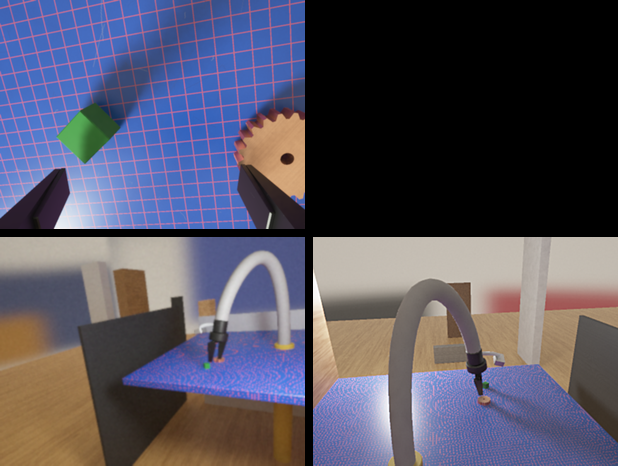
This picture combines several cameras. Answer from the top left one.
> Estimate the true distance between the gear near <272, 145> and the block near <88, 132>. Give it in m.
My estimate is 0.100 m.
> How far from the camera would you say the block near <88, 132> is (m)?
It's roughly 0.131 m from the lens.
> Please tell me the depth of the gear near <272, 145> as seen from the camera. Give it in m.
0.127 m or so.
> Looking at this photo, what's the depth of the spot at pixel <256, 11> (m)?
The camera is 0.125 m from the spot at pixel <256, 11>.
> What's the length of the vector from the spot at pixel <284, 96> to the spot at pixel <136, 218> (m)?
Best guess: 0.124 m.
